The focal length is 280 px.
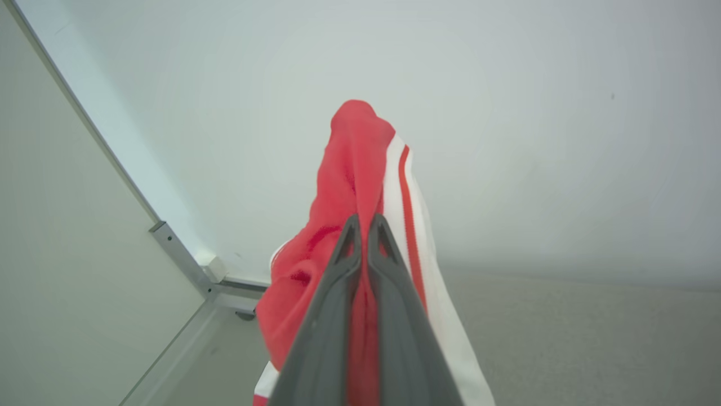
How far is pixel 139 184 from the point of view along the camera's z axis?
0.758 m

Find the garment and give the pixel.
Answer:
(355, 164)

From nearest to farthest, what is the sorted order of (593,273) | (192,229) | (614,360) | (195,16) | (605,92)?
(614,360) < (605,92) < (195,16) < (593,273) < (192,229)

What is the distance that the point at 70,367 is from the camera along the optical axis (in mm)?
569

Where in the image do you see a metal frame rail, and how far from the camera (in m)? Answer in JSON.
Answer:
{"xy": [179, 253], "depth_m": 0.837}

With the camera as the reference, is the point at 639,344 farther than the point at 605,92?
No

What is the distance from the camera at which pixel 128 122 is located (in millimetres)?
646

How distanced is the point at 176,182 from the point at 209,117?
258 millimetres

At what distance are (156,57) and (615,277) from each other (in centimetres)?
105.4

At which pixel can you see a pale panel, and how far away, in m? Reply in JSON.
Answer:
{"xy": [67, 253], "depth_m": 0.572}

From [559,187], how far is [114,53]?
37.12 inches

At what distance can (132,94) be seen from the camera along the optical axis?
1.961 ft

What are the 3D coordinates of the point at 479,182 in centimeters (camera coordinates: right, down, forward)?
(22.3, -6.4, 50.9)

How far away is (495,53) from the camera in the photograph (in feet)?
1.288

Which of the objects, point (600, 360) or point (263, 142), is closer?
point (600, 360)

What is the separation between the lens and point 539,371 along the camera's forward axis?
0.307 metres

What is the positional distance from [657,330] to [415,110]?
1.505 feet

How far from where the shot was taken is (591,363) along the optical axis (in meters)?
0.303

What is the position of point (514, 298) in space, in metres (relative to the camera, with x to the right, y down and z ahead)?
(0.227, 0.122, 0.395)

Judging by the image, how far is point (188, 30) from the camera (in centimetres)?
48.3
